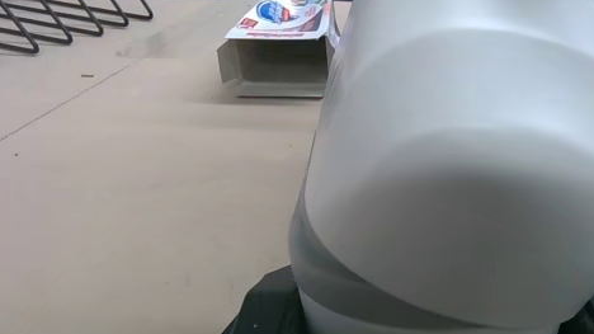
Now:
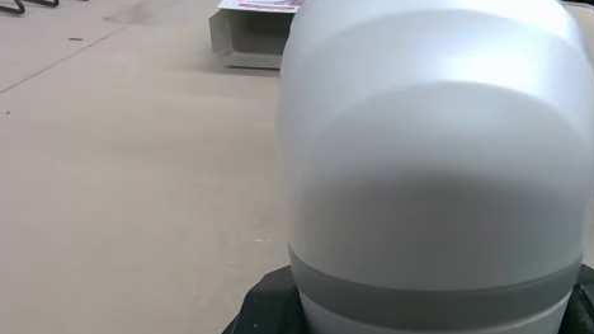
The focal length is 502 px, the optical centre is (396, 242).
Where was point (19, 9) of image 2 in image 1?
[33, 48]
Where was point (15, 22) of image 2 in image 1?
[29, 61]
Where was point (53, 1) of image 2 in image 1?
[67, 39]
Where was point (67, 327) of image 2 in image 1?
out of view
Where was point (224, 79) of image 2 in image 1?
[233, 109]
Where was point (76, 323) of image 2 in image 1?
out of view
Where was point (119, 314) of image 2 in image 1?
out of view
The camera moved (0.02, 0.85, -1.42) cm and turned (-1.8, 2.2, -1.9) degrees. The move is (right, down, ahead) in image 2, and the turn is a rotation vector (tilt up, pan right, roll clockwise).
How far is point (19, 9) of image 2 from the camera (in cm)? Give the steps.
In image 1: (33, 48)
Lens distortion: small
Without the rotation = (33, 48) rotated by (1.8, -2.2, 1.9) degrees = (5, 11)
Parallax in x = 5 - 19 = -14 px
Pixels from centre = 5 - 396 = -391 px
Depth = (focal length * move right - pixels from centre * move ahead) / parallax = (502 * 0.02 - (-391) * (-1.42)) / (-14) = (10.04 - 555.22) / (-14) = -545.18 / (-14) = 38.9 cm
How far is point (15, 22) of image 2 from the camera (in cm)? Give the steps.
In image 1: (29, 61)
Lens distortion: small
Without the rotation = (29, 61) rotated by (1.8, -2.2, 1.9) degrees = (0, 24)
Parallax in x = 0 - 15 = -15 px
Pixels from centre = 0 - 396 = -396 px
Depth = (focal length * move right - pixels from centre * move ahead) / parallax = (502 * 0.02 - (-396) * (-1.42)) / (-15) = (10.04 - 562.32) / (-15) = -552.28 / (-15) = 36.8 cm
